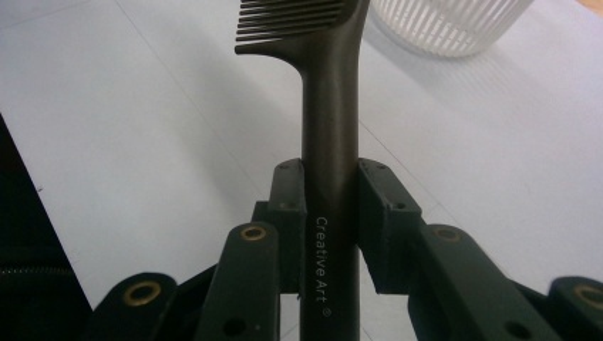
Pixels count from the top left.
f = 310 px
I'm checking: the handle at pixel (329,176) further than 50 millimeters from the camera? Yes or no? yes
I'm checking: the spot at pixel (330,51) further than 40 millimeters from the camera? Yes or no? yes
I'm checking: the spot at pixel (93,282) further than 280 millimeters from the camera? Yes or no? no
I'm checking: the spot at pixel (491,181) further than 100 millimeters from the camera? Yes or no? yes
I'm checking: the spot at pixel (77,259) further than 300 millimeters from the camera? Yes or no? no
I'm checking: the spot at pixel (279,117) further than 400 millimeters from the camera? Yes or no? no
